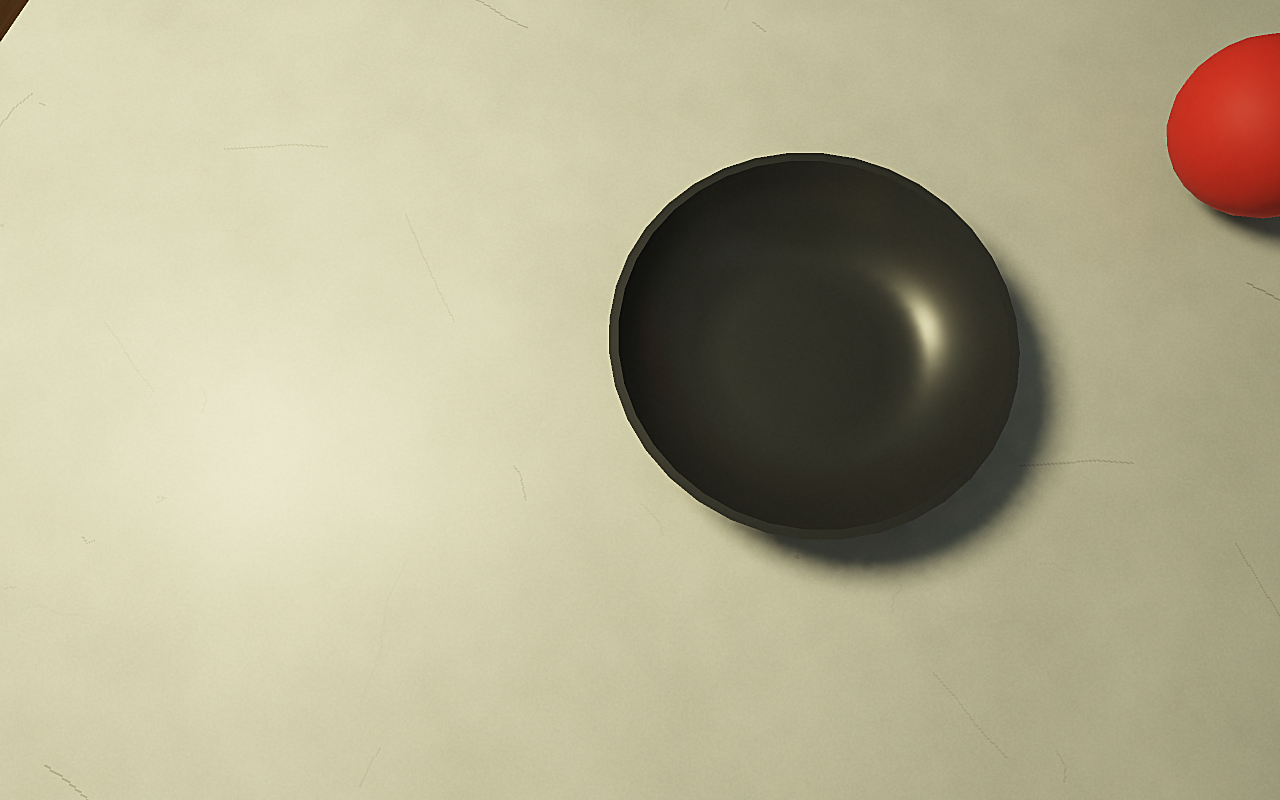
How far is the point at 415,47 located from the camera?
39.9 cm

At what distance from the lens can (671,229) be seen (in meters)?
0.354

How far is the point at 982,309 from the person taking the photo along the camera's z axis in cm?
34.8

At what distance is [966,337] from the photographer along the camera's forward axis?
1.153 feet

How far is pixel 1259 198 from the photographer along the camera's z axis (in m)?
0.347

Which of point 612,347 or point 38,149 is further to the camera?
point 38,149

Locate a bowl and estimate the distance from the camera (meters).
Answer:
(814, 346), 0.361 meters

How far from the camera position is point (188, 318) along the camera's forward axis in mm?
368

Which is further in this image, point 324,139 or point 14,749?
point 324,139

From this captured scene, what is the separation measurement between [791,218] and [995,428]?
98 millimetres

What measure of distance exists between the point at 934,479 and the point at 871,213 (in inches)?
3.70

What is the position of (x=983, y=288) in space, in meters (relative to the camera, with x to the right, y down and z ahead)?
(0.111, -0.036, 0.348)

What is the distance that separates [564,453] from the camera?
355 mm

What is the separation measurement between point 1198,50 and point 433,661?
350mm

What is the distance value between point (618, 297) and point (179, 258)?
158mm

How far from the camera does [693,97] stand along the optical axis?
393 millimetres

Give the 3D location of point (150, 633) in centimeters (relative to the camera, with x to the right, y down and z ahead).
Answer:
(-15.4, 7.4, 33.8)

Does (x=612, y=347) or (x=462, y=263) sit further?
(x=462, y=263)
